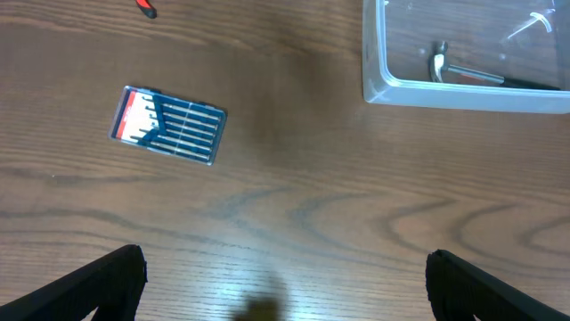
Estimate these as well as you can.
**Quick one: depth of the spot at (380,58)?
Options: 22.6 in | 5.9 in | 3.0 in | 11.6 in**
11.6 in

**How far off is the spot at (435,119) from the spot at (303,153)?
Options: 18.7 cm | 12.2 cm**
18.7 cm

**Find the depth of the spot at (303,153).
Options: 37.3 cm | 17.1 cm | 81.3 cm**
37.3 cm

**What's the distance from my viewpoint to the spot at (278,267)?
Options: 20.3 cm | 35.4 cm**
35.4 cm

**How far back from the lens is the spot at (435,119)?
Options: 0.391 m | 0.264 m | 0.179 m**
0.391 m

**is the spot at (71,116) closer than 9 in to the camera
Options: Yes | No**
No

